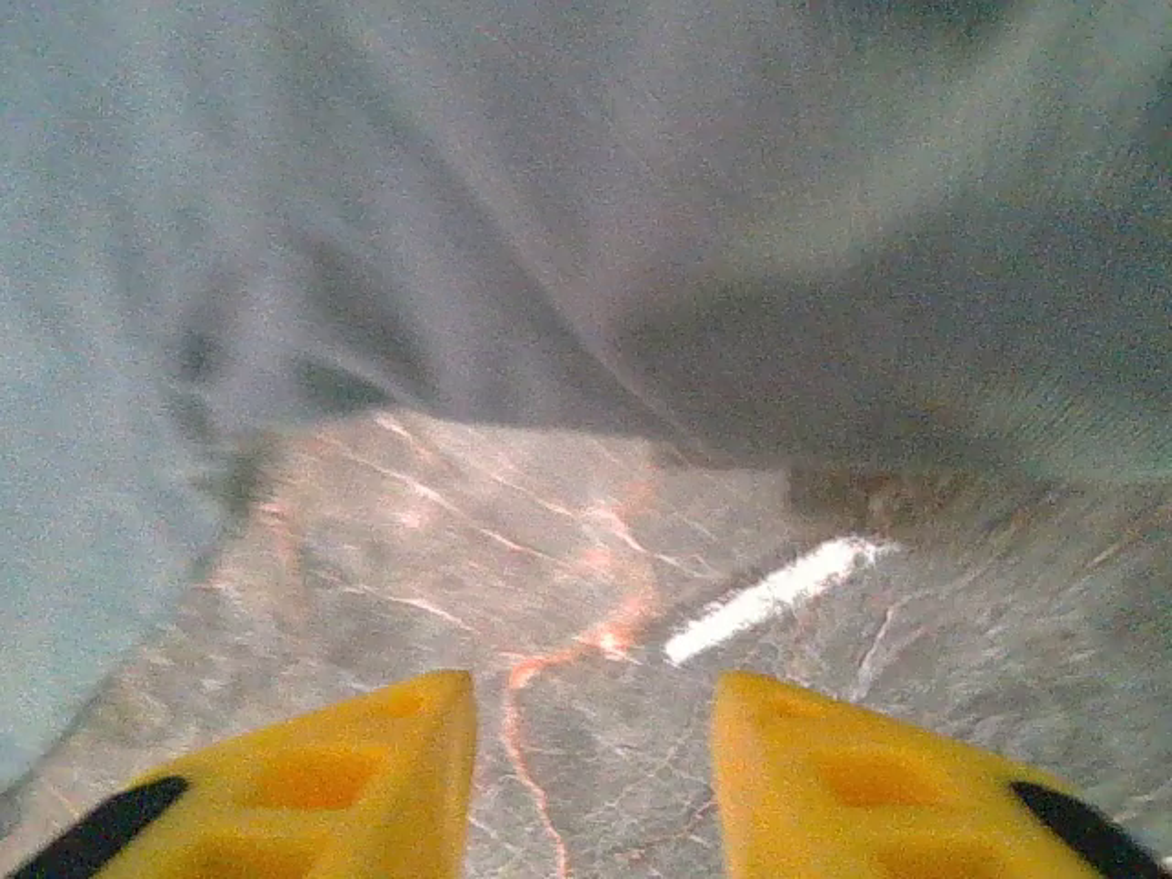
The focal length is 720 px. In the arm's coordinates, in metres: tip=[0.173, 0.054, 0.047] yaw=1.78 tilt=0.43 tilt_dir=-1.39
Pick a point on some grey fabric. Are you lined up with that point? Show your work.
Grey fabric: pixel (861, 233)
Going straight down, the gripper lands at: (679, 563)
Error right in the image: about 0.020 m
Error up in the image: about 0.056 m
Image right, in the arm's axes = (cos(yaw), sin(yaw)) = (cos(1.78), sin(1.78)) = (-0.208, 0.978)
Image up, in the arm's axes = (-sin(yaw), cos(yaw)) = (-0.978, -0.208)
Move = error right * image right + error up * image up = 0.020 * (-0.208, 0.978) + 0.056 * (-0.978, -0.208) = (-0.059, 0.008) m
Goal = tip + move = (0.173, 0.054) + (-0.059, 0.008) = (0.114, 0.062) m
Distance to move = sqrt((-0.059)^2 + 0.008^2) = 0.060 m
Lined up (within 0.02 m)? 0.060 >= 0.02, so no
